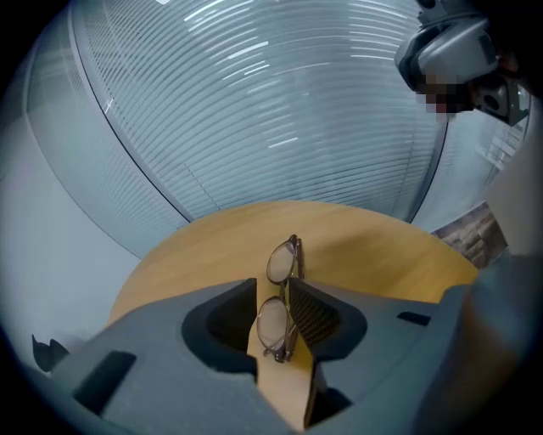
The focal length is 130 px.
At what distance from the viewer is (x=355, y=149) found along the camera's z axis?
0.302 metres

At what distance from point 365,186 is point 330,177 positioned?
144 mm

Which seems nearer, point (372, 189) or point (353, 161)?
point (353, 161)

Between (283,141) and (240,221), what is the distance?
22.8 cm

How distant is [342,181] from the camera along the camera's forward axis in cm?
37.8

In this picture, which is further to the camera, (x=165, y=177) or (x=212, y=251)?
(x=165, y=177)

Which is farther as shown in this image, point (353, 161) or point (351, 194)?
point (351, 194)

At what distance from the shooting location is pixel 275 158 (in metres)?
0.335

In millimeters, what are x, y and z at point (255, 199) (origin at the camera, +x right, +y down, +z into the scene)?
(-56, -60, 438)

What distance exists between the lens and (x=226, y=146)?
309mm

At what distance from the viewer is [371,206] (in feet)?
1.459

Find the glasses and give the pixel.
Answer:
(282,262)

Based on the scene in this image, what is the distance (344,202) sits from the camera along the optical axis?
0.438m

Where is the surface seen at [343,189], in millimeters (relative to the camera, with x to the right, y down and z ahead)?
(243, -93, 398)

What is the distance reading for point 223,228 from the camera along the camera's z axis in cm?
27.4

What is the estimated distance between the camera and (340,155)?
1.043ft

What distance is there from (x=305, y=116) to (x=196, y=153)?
307 millimetres

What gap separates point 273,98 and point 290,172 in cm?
20.0
